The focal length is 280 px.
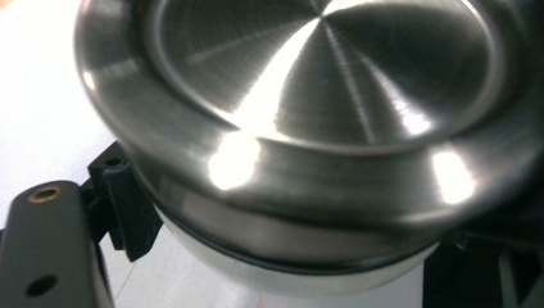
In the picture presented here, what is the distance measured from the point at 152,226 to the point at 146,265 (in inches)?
5.19

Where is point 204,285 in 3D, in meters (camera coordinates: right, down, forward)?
(-0.047, 0.091, 0.193)

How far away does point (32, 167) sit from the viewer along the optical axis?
0.227 meters

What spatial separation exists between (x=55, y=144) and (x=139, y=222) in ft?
0.707

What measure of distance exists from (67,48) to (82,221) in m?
0.320

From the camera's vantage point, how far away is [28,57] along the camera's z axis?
0.941 ft

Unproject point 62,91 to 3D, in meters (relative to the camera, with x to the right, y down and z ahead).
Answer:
(-0.204, -0.061, 0.268)

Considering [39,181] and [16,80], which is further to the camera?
[16,80]

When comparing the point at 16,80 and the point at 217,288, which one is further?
the point at 16,80

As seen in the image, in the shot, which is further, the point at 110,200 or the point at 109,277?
the point at 109,277

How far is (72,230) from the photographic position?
62mm

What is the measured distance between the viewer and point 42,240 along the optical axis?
59mm

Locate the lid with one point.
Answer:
(334,96)

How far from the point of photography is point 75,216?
0.066 meters

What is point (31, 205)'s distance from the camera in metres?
0.068

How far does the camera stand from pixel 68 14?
0.326 m

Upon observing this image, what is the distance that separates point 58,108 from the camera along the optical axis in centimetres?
25.8

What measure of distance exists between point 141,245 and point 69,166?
19.3 cm
